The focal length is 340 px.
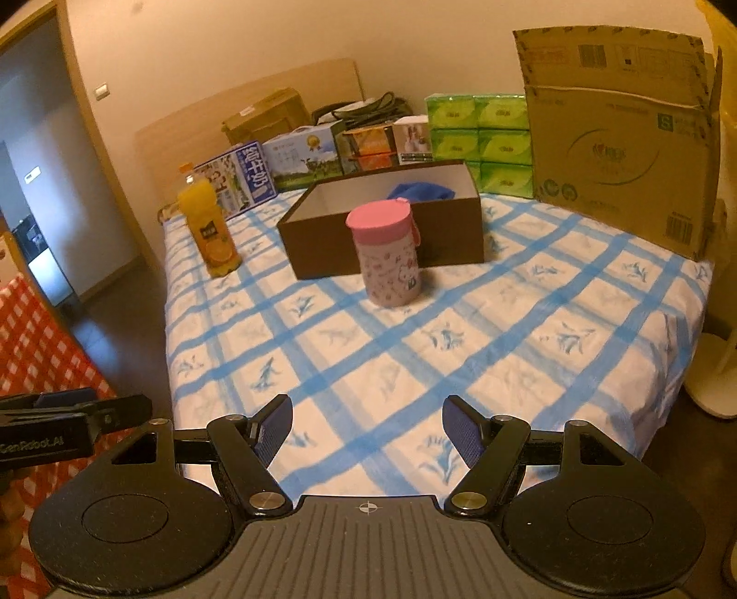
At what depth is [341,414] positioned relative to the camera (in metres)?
0.38

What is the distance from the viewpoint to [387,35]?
53.67 inches

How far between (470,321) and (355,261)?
0.763 ft

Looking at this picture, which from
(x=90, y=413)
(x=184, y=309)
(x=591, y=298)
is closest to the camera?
(x=90, y=413)

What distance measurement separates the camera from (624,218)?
50.3 centimetres

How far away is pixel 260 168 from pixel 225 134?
0.77 metres

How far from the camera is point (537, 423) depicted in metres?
0.30

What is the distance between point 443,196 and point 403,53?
1.32 meters

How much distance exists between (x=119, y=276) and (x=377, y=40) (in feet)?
9.15

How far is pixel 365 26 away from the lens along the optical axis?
1426 millimetres

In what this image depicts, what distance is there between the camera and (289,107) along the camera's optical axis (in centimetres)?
149.8

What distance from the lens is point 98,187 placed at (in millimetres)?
2043

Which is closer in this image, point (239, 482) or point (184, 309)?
point (239, 482)

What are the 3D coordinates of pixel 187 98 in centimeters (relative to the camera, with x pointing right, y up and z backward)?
(-97.2, 117.8, -138.2)

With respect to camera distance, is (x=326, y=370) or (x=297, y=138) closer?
(x=326, y=370)

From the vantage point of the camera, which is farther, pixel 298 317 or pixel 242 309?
pixel 242 309

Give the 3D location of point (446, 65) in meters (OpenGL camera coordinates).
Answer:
(0.351, 1.139, -1.220)

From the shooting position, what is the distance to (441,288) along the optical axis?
51.6 centimetres

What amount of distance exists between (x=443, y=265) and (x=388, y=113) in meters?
1.35

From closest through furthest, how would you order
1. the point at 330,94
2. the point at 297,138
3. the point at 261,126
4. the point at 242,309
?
1. the point at 242,309
2. the point at 297,138
3. the point at 261,126
4. the point at 330,94

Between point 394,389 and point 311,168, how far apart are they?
934 mm

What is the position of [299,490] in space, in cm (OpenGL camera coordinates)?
(-6.9, -17.1, -30.8)

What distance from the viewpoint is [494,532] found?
49 millimetres
